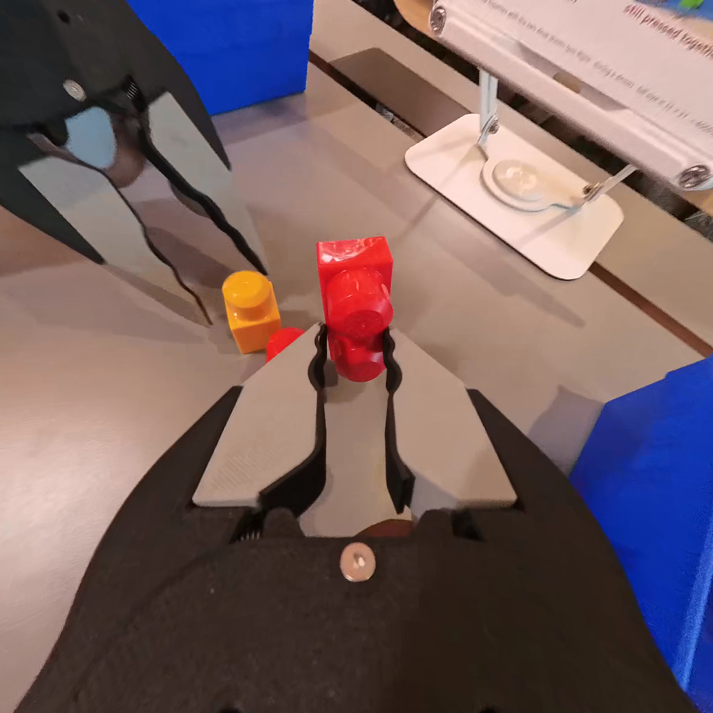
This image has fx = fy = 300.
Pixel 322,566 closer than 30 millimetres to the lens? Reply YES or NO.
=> NO.
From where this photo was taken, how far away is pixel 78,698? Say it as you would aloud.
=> Thirty-seven millimetres.
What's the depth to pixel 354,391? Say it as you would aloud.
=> Two hundred eighteen millimetres.
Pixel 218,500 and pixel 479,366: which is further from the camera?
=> Pixel 479,366.
